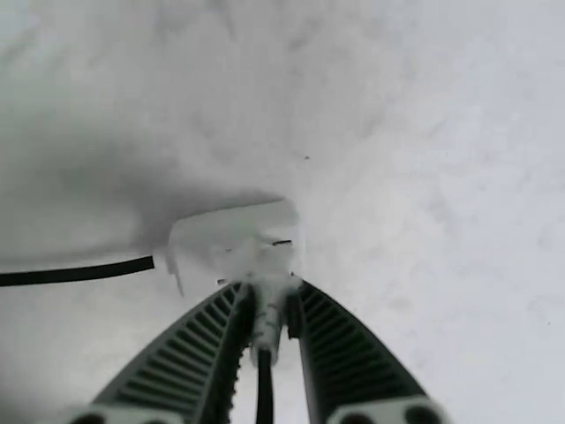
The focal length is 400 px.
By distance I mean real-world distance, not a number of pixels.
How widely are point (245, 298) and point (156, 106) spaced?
7.4 centimetres

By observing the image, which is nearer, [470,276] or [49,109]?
[49,109]

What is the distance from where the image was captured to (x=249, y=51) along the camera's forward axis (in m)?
0.137

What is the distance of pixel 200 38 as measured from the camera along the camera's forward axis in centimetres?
13.4

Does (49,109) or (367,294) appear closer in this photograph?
(49,109)

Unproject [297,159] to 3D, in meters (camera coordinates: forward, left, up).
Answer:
(0.156, -0.009, 0.019)

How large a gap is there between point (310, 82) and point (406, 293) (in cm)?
10.9

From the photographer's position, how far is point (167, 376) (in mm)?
87

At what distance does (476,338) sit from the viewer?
209mm

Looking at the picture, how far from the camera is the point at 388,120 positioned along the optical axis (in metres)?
0.154

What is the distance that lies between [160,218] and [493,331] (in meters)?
0.177

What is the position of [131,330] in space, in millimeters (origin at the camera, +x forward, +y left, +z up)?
(178, 63, -55)

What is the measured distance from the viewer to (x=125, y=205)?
15.4 cm

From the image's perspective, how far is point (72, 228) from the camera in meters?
0.155

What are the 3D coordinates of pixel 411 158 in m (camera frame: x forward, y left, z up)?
(0.162, -0.055, 0.020)

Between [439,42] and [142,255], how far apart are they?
0.454 ft

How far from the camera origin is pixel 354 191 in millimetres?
165

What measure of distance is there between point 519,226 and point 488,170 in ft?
0.115

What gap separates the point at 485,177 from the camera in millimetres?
170

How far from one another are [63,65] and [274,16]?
71 millimetres
